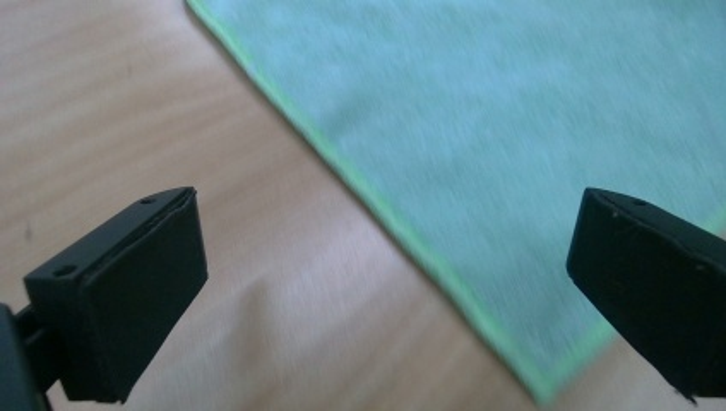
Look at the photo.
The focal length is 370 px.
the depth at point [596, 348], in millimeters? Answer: about 119 mm
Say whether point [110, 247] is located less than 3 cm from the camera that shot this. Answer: nope
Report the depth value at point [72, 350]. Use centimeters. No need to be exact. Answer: about 6 cm
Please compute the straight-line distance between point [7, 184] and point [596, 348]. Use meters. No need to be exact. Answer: about 0.21 m
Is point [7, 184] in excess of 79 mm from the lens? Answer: yep
